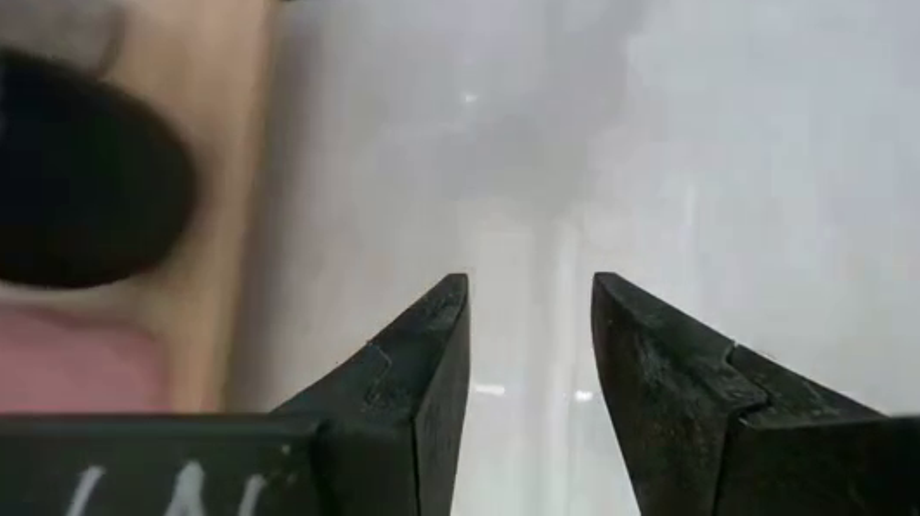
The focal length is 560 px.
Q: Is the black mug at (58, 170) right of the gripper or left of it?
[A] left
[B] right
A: A
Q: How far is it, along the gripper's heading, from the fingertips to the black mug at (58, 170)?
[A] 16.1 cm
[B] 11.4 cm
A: B
